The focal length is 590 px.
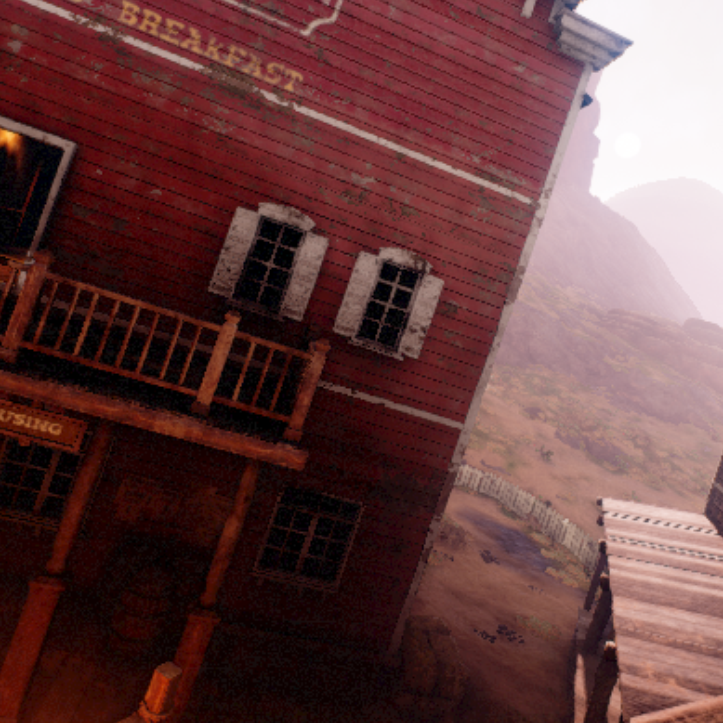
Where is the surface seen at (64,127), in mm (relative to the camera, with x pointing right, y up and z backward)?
(-4284, 3450, -8715)

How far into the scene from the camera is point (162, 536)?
9.84 metres

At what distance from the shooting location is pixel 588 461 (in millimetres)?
32724

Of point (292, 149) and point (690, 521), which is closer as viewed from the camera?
point (292, 149)

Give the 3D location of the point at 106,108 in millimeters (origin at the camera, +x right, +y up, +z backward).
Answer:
(-3707, 3755, -8720)

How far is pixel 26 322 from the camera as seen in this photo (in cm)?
612

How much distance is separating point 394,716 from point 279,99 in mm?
10270

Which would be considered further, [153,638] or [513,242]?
[513,242]

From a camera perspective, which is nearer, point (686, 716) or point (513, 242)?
point (686, 716)

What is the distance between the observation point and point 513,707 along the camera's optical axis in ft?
39.3

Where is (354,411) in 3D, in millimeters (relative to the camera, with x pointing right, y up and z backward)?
(-80, -755, -9920)

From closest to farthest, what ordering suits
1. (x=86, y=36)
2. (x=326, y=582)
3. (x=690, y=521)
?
(x=86, y=36)
(x=326, y=582)
(x=690, y=521)

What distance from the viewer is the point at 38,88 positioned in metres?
8.57

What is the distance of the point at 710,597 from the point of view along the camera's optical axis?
8.63 meters

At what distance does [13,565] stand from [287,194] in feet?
22.4

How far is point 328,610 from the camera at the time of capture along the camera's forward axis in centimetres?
1039

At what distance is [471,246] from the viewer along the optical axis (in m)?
9.70

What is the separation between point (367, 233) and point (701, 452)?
36.6m

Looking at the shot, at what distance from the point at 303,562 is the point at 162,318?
14.8ft

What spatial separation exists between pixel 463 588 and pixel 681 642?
988cm

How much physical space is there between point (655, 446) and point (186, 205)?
115ft

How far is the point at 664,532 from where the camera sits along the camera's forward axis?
11.9 metres

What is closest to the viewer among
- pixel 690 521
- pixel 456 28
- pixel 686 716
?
pixel 686 716
